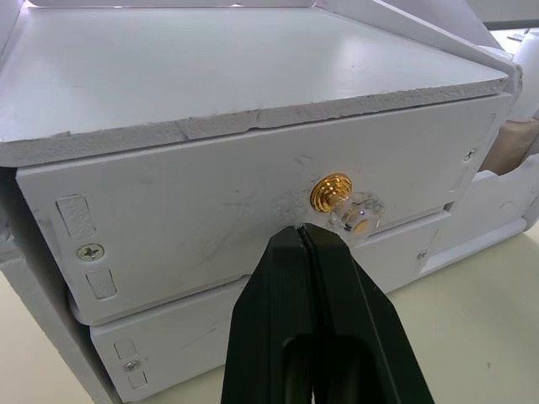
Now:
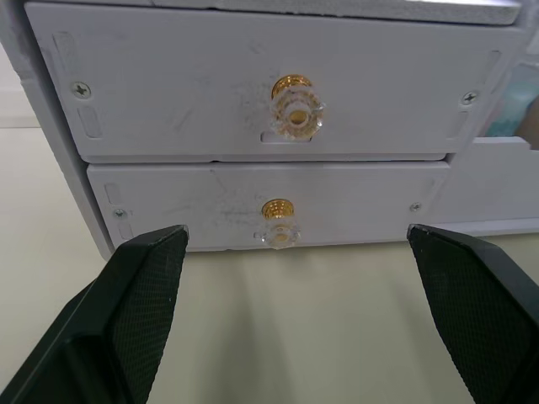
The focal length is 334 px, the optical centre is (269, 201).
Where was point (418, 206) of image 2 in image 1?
[424, 253]
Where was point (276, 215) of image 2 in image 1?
hidden
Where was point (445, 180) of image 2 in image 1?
[443, 222]
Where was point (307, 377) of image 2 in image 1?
out of view
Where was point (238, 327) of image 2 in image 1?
out of view
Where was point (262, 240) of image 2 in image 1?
hidden
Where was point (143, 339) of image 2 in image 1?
on the gripper
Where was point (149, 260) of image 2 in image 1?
on the gripper
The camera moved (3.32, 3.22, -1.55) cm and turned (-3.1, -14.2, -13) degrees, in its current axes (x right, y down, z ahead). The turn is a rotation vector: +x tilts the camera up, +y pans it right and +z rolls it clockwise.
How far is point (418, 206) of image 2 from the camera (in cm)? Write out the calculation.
In image 1: (424, 253)
Lens distortion: small
Corrected for the turn = (424, 253) rotated by (3.1, 14.2, 13) degrees = (520, 290)
Shift in x = 520 - 418 = 102 px
Pixels from centre = 520 - 269 = 251 px
Depth = (focal length · move right - pixels from centre · move ahead) / shift = (334 · 3.32 - 251 · (-1.55)) / 102 = (1108.88 - (-389.05)) / 102 = 1497.93 / 102 = 14.7 cm
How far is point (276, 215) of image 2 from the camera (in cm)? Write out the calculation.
In image 1: hidden, so can't triangulate
Estimated depth ≈ 13.5 cm
